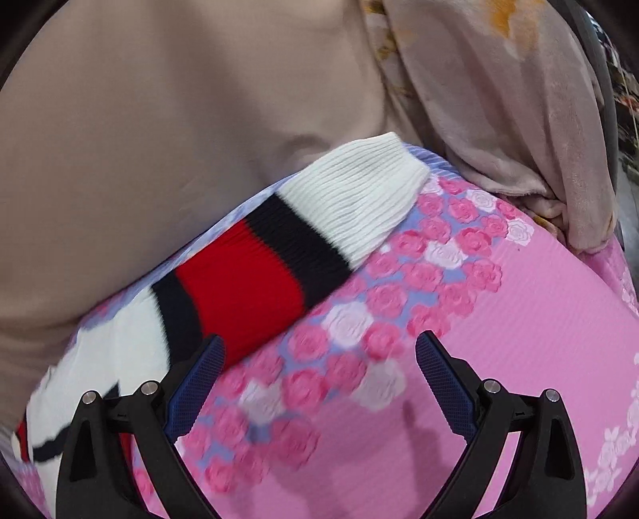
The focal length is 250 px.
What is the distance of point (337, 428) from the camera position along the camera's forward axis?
13.5 centimetres

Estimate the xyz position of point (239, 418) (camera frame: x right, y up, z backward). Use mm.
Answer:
(-62, -116, -155)

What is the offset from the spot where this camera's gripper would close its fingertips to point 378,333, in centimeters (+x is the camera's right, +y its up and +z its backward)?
(4.1, -1.4, -4.4)

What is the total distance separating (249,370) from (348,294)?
10.2 cm

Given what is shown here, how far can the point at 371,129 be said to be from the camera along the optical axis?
297 mm

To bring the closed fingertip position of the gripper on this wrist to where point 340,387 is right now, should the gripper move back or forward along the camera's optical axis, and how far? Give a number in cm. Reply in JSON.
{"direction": "forward", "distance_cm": 2.6}

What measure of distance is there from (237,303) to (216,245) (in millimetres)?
87

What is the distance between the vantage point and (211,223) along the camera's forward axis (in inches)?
12.17

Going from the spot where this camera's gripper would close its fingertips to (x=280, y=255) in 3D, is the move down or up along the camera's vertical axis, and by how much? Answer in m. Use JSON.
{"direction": "up", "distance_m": 0.046}

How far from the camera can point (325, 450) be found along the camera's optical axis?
12.7 cm

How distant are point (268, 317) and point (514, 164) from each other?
0.962ft

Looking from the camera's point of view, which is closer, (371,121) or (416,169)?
(416,169)

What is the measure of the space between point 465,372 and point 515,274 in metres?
0.142

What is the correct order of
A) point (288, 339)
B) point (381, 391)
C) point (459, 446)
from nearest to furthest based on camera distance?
point (459, 446), point (381, 391), point (288, 339)

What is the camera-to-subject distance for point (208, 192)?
0.939 ft

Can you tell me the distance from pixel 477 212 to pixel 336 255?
149 mm

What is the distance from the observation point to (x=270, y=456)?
13.0cm

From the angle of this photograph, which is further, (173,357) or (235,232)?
(235,232)

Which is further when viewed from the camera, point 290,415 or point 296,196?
point 296,196

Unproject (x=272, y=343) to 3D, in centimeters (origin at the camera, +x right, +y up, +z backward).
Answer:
(-3.9, -6.3, -19.2)

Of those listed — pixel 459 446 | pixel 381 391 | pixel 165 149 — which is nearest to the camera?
pixel 459 446

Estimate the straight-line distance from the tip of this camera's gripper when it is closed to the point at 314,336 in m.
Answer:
0.060

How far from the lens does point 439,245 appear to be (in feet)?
0.657

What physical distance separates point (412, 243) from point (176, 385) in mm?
205

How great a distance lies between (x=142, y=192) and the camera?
24.4cm

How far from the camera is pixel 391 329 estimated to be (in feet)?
0.563

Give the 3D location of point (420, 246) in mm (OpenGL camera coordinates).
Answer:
(88, 17, -206)
